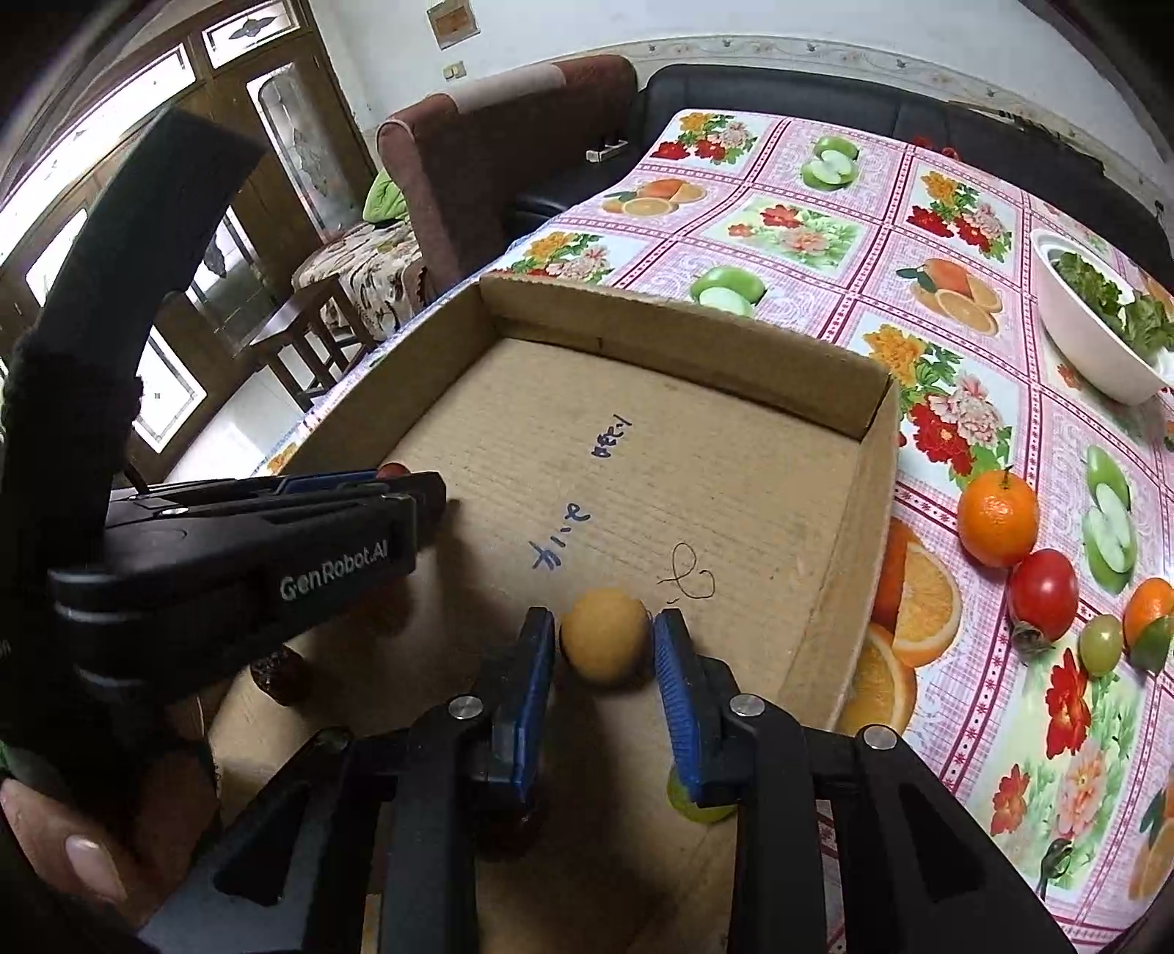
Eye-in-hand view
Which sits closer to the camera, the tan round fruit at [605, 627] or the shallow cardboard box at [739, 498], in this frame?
tan round fruit
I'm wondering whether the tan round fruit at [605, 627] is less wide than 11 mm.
no
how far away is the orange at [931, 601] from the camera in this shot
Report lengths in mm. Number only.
123
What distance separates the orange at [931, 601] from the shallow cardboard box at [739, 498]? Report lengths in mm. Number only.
81
